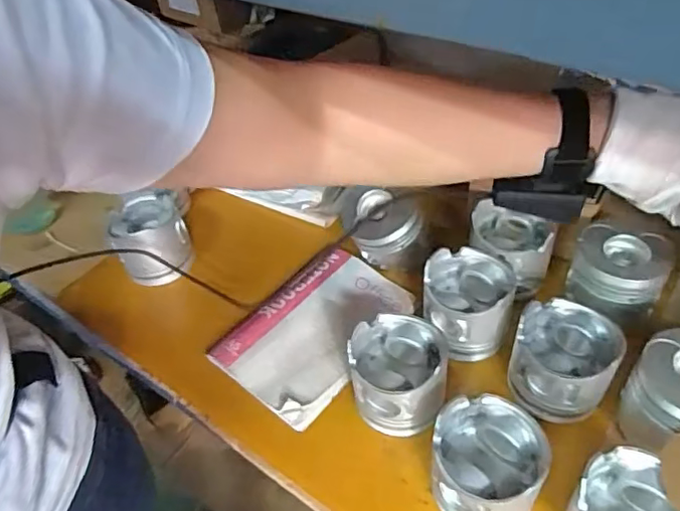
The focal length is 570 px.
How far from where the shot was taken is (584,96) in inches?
15.97

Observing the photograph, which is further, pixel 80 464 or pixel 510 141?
pixel 80 464

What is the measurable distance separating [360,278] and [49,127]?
0.486 m

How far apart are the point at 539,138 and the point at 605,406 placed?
0.319 m

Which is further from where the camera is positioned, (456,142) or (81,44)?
(456,142)

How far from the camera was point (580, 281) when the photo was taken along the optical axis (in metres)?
0.589

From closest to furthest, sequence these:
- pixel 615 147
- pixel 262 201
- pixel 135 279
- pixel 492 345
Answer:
pixel 615 147
pixel 492 345
pixel 135 279
pixel 262 201

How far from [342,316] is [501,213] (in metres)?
0.217

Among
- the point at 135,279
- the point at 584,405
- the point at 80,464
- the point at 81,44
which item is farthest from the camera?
the point at 135,279

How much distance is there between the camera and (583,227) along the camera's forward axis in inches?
23.71

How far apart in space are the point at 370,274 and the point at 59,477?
383mm

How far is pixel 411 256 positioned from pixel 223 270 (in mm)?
248

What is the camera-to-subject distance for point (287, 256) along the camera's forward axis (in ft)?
2.513

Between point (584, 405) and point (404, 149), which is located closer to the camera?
point (404, 149)

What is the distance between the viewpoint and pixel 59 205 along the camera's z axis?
0.853 meters

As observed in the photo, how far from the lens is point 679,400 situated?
46.8 cm

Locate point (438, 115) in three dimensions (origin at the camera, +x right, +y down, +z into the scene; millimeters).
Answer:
(64, -91, 370)

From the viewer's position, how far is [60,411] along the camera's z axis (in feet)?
1.506

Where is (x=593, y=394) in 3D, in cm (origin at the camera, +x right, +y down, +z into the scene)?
(22.6, 12.4, 50.6)

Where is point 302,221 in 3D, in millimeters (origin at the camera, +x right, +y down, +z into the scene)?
(-53, -47, 799)

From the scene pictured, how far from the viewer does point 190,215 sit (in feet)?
2.688

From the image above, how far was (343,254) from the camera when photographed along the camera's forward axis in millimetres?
704

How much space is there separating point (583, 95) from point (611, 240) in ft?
0.782
